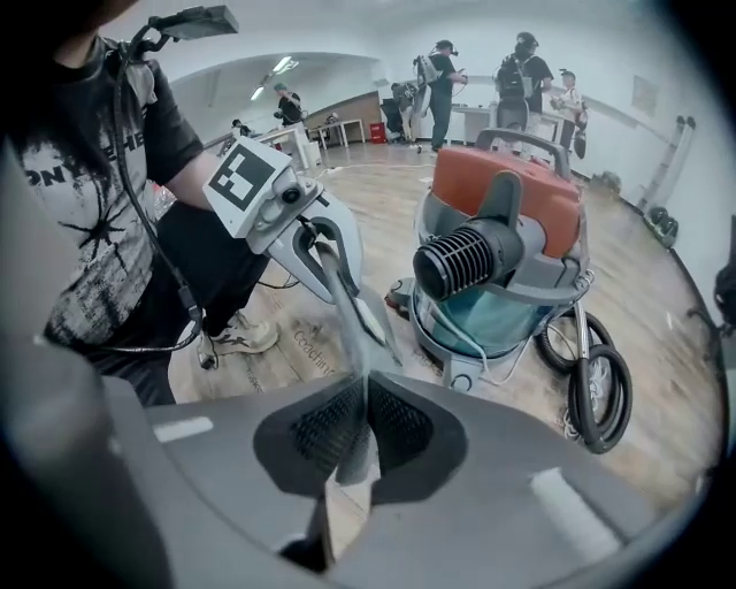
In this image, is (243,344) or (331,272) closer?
(331,272)

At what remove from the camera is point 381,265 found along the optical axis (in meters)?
0.684

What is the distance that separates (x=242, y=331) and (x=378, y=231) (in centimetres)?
72.0

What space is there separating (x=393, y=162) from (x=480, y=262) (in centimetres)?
225.0

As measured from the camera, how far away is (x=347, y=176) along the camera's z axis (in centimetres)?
162.1

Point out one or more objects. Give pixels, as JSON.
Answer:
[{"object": "cloth", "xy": [359, 463]}]

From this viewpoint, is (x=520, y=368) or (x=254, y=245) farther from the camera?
(x=520, y=368)

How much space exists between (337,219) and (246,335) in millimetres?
494

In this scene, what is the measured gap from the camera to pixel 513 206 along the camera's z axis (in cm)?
12.5

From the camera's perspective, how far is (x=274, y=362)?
1.549 feet

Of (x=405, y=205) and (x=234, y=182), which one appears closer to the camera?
(x=234, y=182)

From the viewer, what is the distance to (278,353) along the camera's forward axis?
0.490 metres

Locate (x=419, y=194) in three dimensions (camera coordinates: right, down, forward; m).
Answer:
(0.345, -0.649, 1.092)

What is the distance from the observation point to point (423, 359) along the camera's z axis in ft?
1.436

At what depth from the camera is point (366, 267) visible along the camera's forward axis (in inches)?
27.00

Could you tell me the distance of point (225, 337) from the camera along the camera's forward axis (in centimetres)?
43.0

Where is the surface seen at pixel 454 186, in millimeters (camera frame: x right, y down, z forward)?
(110, -130, 191)

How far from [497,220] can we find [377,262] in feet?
1.839
